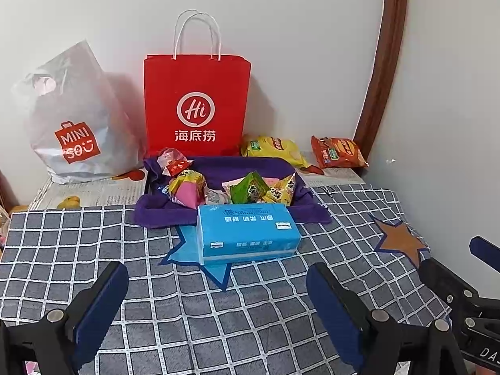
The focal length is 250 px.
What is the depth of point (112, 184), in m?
0.53
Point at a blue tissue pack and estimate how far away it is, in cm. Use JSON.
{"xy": [246, 235], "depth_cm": 35.8}
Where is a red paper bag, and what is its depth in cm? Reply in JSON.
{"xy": [196, 107], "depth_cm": 51.7}
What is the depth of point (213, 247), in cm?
34.9
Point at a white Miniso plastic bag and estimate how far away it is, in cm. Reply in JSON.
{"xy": [78, 123], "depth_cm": 43.6}
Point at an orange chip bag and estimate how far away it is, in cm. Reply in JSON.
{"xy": [338, 151], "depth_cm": 68.5}
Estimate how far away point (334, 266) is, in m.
0.38
